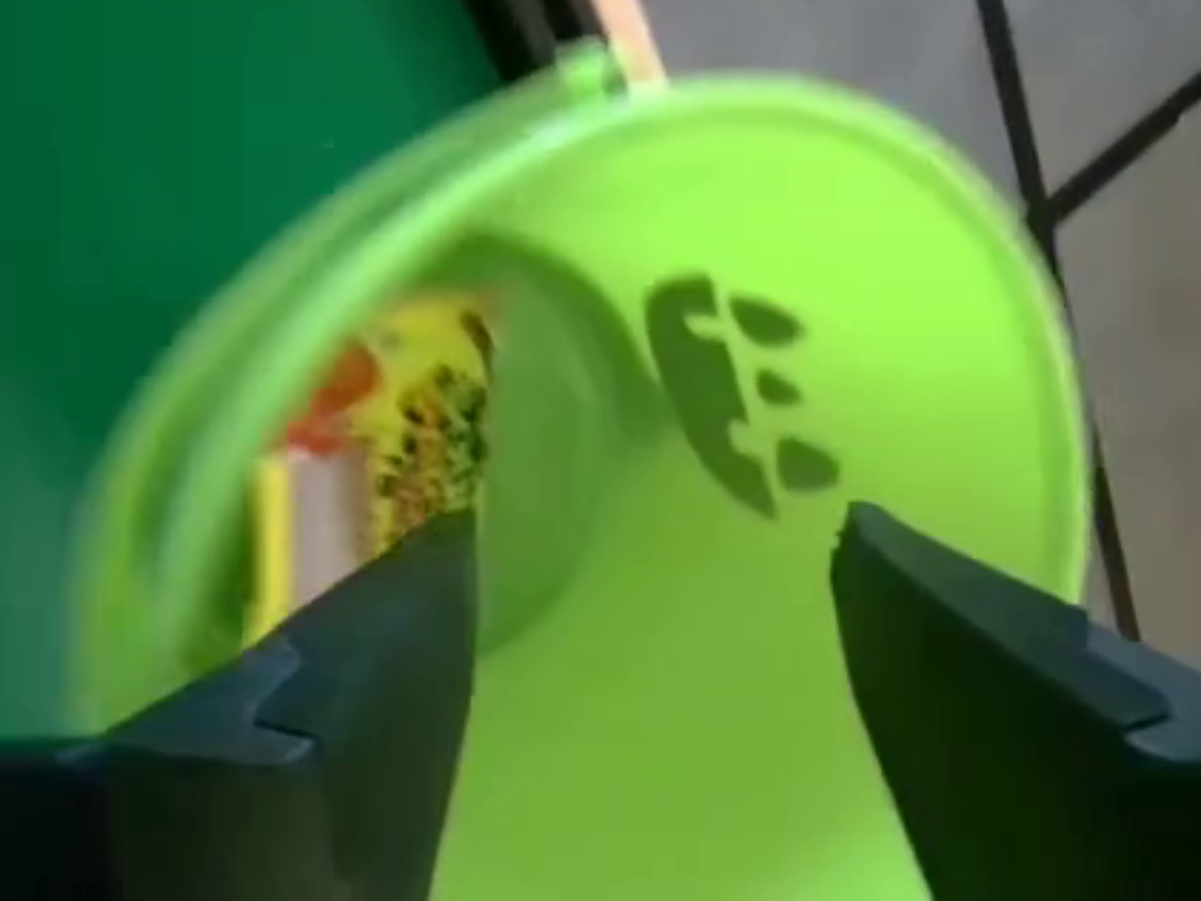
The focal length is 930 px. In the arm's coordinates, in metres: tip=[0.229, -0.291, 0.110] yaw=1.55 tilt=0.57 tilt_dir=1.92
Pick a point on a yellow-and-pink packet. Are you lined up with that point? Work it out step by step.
Yellow-and-pink packet: pixel (389, 446)
Spot straight below the gripper: (415, 426)
Gap right in the image ≈ -0.006 m
Gap up in the image ≈ -0.002 m
Image right, in the arm's axes = (cos(yaw), sin(yaw)) = (cos(1.55), sin(1.55)) = (0.021, 1.000)
Image up, in the arm's axes = (-sin(yaw), cos(yaw)) = (-1.000, 0.021)
Move = gap right · image right + gap up · image up = -0.006 · (0.021, 1.000) + (-0.002) · (-1.000, 0.021) = (0.002, -0.006) m
Target = tip + move = (0.229, -0.291) + (0.002, -0.006) = (0.231, -0.297) m
Distance to move = √(0.002² + (-0.006)²) = 0.006 m
Lined up (within 0.02 m)? 0.006 < 0.02, so yes
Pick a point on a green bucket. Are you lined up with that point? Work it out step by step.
Green bucket: pixel (937, 246)
Spot straight below the gripper: (415, 426)
Gap right in the image ≈ 0.051 m
Gap up in the image ≈ 0.035 m
Image right, in the arm's axes = (cos(yaw), sin(yaw)) = (cos(1.55), sin(1.55)) = (0.021, 1.000)
Image up, in the arm's axes = (-sin(yaw), cos(yaw)) = (-1.000, 0.021)
Move = gap right · image right + gap up · image up = 0.051 · (0.021, 1.000) + 0.035 · (-1.000, 0.021) = (-0.034, 0.052) m
Target = tip + move = (0.229, -0.291) + (-0.034, 0.052) = (0.195, -0.239) m
Distance to move = √((-0.034)² + 0.052²) = 0.062 m
Lined up (within 0.02 m)? 0.062 ≥ 0.02, so no
